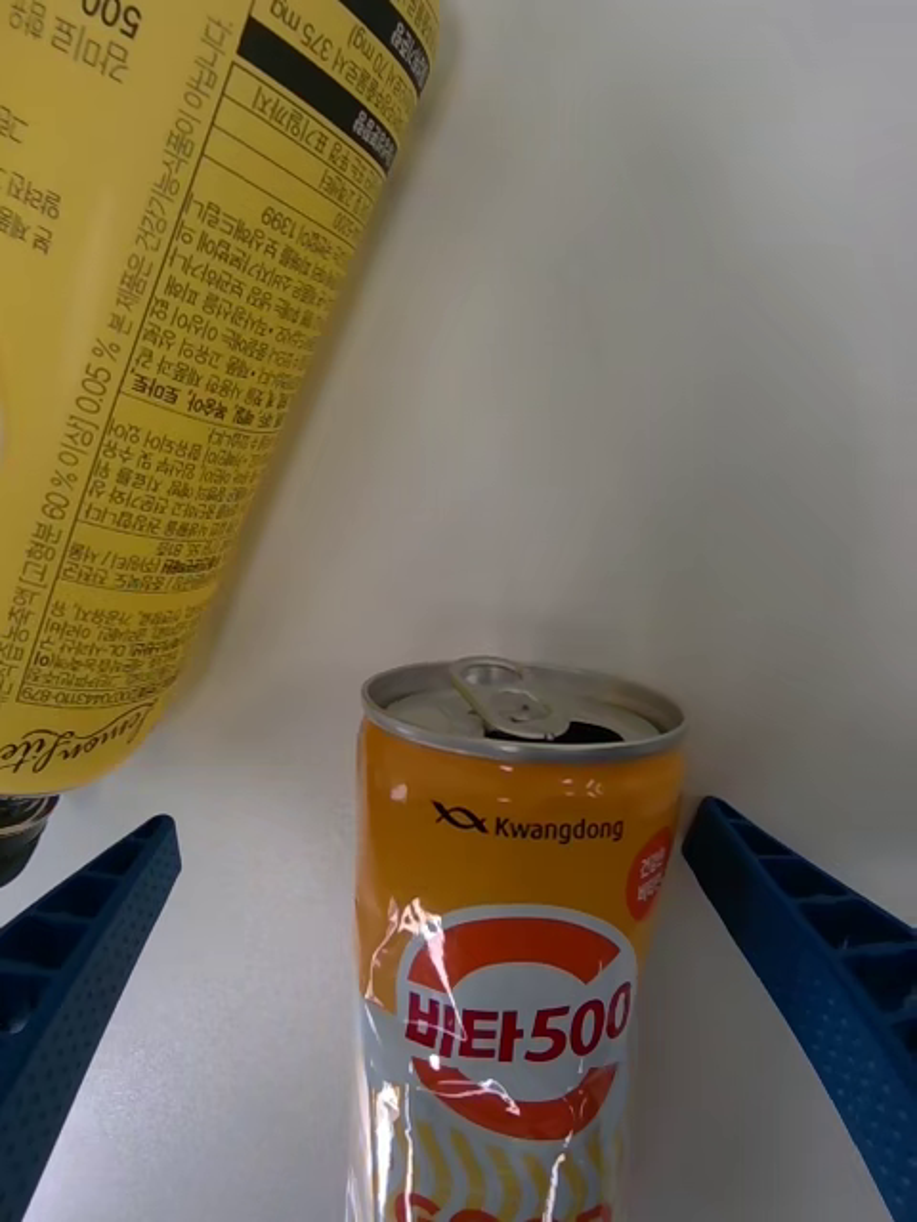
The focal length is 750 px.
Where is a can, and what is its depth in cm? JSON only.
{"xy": [511, 953], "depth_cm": 9.9}
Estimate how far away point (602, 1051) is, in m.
0.103
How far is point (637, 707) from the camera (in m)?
0.140
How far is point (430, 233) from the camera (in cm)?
14.7
